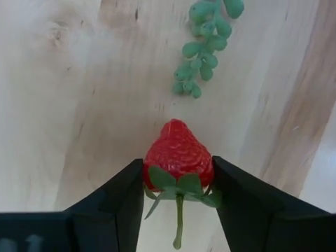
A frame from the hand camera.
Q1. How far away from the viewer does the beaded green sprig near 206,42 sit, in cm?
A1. 10.6 centimetres or so.

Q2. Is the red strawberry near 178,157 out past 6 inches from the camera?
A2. no

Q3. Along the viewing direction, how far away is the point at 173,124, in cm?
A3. Its depth is about 10.5 centimetres.

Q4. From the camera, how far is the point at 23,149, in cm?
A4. It's roughly 10.7 centimetres from the lens.

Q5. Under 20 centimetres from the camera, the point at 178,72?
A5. yes

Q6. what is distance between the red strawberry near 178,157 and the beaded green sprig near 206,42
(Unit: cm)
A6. ~5.5 centimetres

